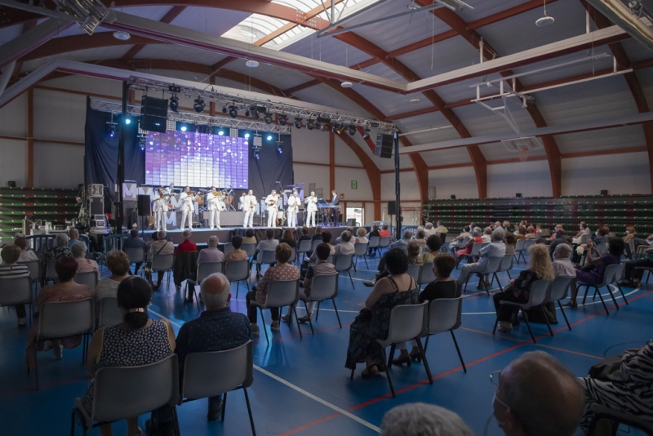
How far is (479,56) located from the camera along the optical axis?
50.1 feet

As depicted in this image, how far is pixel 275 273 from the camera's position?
4.91 metres

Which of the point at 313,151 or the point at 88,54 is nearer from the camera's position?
the point at 88,54

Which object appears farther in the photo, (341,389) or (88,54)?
(88,54)

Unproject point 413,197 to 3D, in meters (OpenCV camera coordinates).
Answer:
(5.19, -1.19, 24.59)

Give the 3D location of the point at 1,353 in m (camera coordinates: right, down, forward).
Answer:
(-3.50, 1.46, 4.44)

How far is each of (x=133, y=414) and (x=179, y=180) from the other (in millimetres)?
15982

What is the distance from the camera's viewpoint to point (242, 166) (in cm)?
1909

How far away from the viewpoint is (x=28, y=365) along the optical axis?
157 inches

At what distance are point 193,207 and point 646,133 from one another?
662 inches

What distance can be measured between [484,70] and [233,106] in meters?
8.03

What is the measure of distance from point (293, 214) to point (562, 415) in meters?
15.5

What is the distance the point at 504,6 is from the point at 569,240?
23.7 feet

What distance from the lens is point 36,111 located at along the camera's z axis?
50.9 feet

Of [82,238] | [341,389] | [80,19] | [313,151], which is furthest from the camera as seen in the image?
[313,151]

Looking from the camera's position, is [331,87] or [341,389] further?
[331,87]

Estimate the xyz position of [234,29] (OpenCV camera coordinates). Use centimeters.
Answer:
(-327, -671, 1469)

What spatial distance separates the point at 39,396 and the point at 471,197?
21.4 meters

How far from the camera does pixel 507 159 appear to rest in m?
20.5

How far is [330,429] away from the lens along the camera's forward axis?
9.55 feet

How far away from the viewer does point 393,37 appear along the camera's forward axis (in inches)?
591

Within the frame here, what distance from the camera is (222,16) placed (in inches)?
488

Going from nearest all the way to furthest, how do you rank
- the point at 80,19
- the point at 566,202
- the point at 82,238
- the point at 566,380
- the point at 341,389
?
the point at 566,380 → the point at 341,389 → the point at 80,19 → the point at 82,238 → the point at 566,202
